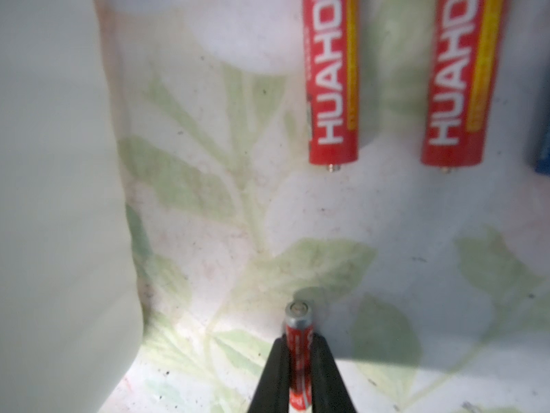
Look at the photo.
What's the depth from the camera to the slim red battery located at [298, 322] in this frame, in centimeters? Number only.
8

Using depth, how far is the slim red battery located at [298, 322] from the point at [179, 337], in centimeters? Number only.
6

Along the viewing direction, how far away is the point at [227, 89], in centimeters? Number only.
7

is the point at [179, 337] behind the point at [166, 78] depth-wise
yes

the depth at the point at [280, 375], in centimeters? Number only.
7

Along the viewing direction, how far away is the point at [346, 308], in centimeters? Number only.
8

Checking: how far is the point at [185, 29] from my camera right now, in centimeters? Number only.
7

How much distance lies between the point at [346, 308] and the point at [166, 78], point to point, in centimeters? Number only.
9

